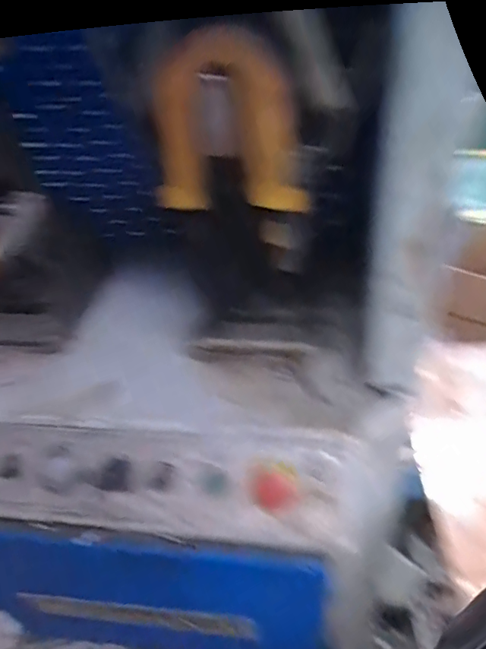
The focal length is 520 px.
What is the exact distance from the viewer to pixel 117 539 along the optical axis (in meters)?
0.62

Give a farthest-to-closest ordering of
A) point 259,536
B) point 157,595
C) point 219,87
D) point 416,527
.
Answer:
point 416,527
point 157,595
point 259,536
point 219,87

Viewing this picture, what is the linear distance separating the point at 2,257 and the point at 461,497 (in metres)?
0.77

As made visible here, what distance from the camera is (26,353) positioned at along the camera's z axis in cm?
74.8

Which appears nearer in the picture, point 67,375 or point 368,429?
point 368,429

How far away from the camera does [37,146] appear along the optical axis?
909 mm

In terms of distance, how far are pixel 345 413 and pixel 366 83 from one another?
370 millimetres

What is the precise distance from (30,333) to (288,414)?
0.40 metres

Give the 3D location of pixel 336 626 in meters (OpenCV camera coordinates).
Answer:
(0.180, 0.585, 1.002)

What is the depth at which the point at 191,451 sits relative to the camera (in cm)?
61.9

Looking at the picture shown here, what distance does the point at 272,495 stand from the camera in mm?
596

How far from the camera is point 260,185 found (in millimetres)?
538

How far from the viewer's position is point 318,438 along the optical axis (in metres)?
0.61

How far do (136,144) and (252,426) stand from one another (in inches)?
21.38

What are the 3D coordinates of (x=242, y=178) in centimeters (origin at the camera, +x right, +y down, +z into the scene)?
(0.0, -15.9, 56.5)

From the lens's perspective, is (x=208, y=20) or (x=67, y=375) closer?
(x=208, y=20)

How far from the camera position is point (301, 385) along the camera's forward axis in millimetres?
652

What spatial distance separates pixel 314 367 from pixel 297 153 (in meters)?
0.27

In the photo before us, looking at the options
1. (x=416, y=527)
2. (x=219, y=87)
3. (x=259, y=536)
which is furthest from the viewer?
(x=416, y=527)

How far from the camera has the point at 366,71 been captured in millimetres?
515

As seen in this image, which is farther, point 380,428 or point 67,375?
point 67,375

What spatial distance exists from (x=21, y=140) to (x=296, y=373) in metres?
0.65

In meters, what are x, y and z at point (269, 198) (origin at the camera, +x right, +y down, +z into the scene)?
(0.028, -0.131, 0.540)
